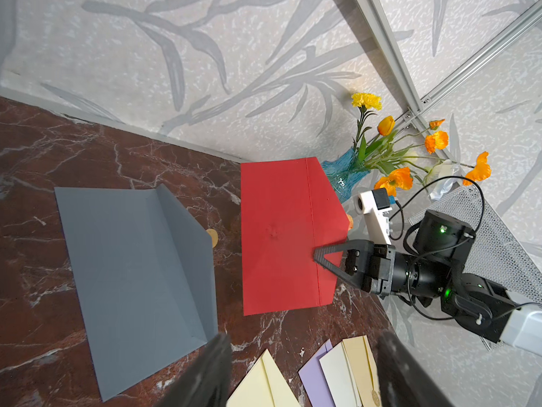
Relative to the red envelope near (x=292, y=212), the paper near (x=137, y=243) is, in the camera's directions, 0.197 m left, 0.035 m down and 0.042 m back.
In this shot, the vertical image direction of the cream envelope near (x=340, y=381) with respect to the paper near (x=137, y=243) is down.
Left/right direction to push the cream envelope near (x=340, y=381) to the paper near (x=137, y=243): left.
